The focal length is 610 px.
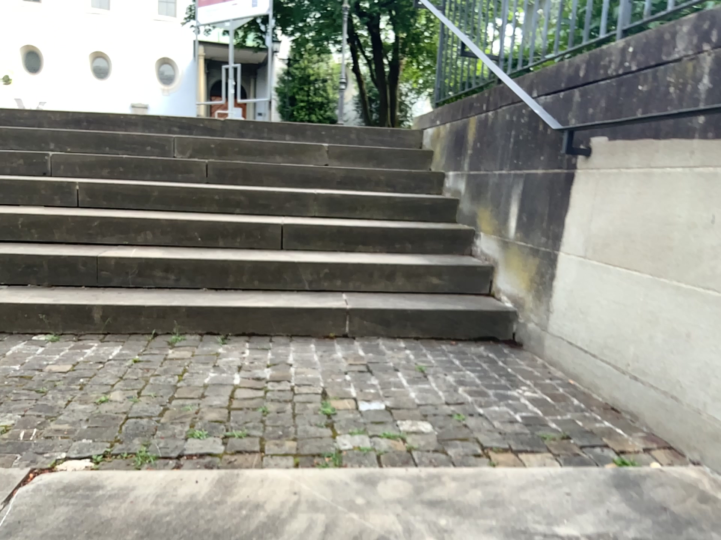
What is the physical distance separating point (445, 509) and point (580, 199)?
1.37m

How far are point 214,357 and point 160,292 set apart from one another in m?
0.47

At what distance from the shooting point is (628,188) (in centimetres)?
196

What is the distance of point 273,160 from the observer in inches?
162

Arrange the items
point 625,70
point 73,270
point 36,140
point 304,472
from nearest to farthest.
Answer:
1. point 304,472
2. point 625,70
3. point 73,270
4. point 36,140

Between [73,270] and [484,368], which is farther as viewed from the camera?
[73,270]

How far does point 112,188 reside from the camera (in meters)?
3.52

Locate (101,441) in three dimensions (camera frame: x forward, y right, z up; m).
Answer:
(1.57, -0.65, -0.44)

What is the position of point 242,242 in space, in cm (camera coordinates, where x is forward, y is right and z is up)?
(307, -57, 14)

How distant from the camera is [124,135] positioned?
13.9 feet

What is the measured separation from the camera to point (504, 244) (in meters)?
2.91

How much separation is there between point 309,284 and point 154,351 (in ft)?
2.56

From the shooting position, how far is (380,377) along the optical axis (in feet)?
7.23

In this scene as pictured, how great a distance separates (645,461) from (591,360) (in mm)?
506

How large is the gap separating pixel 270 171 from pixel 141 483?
2.83 m

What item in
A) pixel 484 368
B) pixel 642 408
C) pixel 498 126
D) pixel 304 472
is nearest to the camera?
pixel 304 472

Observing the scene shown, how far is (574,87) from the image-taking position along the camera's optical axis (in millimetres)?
2383

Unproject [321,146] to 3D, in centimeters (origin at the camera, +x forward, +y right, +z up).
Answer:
(436, -24, 89)

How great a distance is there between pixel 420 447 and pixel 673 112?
1216 millimetres

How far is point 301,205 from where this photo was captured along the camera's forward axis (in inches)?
139

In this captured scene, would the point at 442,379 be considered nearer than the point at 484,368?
Yes

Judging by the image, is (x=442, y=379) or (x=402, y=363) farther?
(x=402, y=363)

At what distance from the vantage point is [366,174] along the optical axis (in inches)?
158
